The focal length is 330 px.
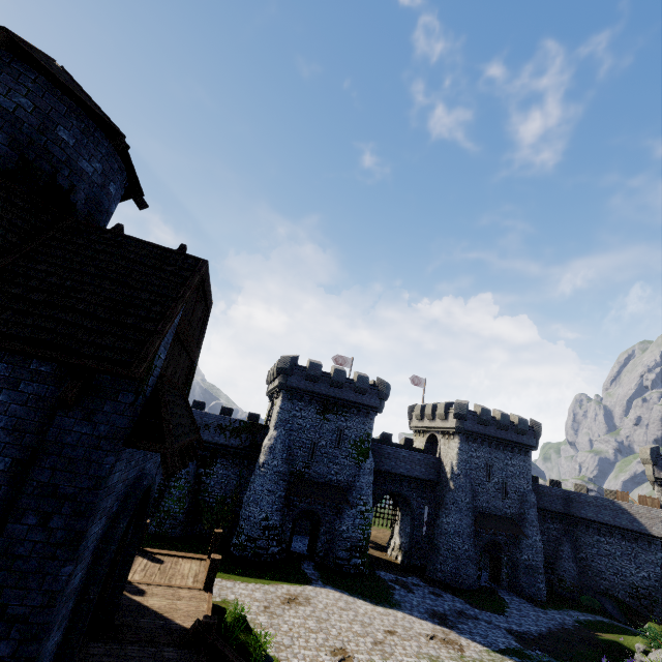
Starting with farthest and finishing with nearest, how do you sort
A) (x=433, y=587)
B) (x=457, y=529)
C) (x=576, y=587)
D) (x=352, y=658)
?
1. (x=576, y=587)
2. (x=457, y=529)
3. (x=433, y=587)
4. (x=352, y=658)

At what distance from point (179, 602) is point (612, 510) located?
147 feet

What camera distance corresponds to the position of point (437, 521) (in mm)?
34562

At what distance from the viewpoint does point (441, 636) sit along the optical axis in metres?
20.1

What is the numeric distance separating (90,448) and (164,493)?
2887 cm

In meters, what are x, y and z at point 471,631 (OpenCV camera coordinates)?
(9.22, 19.77, 21.78)

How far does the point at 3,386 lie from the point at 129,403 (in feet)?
6.12

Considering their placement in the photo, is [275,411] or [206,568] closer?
[206,568]

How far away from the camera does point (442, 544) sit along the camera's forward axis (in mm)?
32688

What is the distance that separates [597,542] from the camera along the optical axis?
118 ft

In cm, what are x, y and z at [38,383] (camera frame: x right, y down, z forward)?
(-469, 84, 531)

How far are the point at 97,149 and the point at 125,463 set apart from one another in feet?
25.5

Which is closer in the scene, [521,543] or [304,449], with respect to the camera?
[304,449]

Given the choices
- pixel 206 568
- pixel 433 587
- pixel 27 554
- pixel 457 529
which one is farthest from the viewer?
pixel 457 529

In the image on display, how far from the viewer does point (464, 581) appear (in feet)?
101

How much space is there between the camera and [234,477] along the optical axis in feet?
103

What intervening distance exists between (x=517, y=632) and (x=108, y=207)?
115 ft

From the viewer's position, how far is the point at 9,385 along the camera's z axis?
520 centimetres

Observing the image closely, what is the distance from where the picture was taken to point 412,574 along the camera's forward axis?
3173 cm

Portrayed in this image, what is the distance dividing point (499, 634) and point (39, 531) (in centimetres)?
2934

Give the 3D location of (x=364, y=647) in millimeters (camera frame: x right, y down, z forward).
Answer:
(1763, 16573, 17359)

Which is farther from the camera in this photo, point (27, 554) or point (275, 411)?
point (275, 411)

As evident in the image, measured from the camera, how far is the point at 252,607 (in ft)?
61.7
